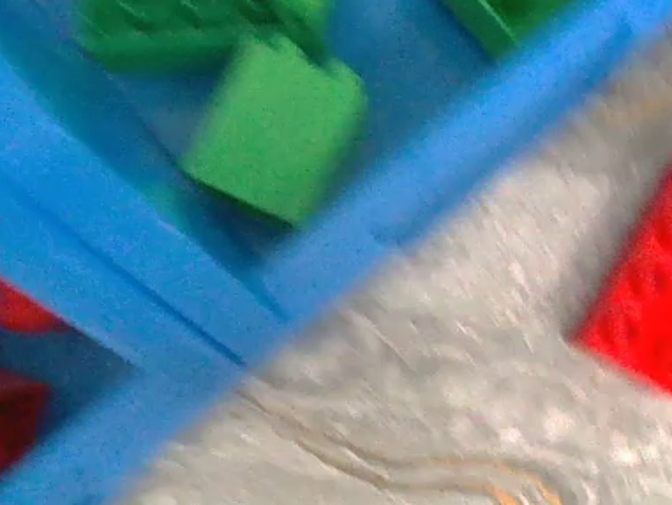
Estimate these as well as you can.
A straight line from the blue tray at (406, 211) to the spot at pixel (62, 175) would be 0.07 m long.
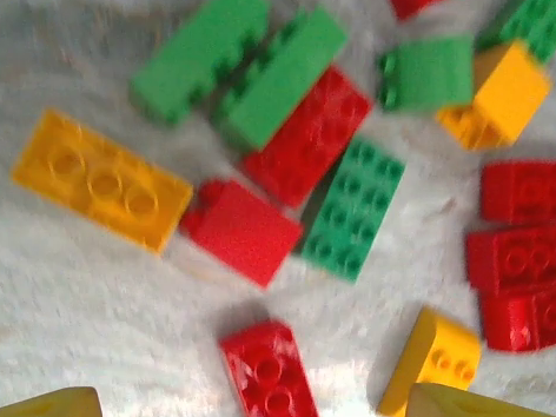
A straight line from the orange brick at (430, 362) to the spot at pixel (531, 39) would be 0.17 m long.
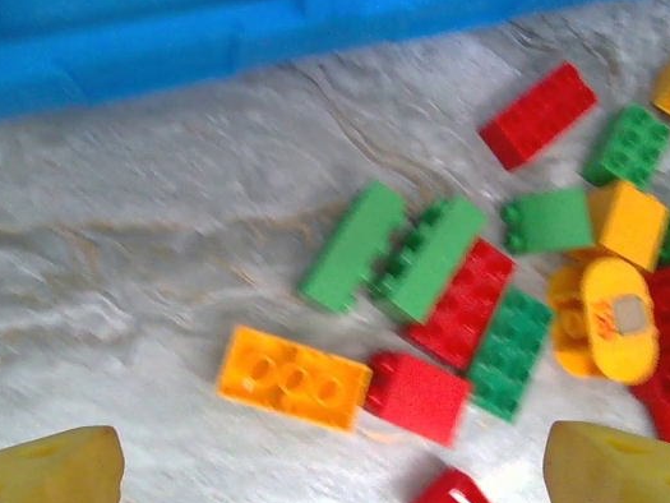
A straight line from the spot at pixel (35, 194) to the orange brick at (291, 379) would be 0.15 m long.
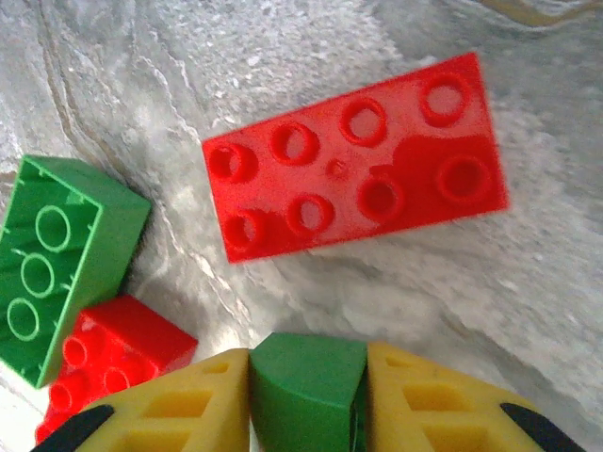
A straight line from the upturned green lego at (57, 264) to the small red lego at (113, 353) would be 0.03 m long.
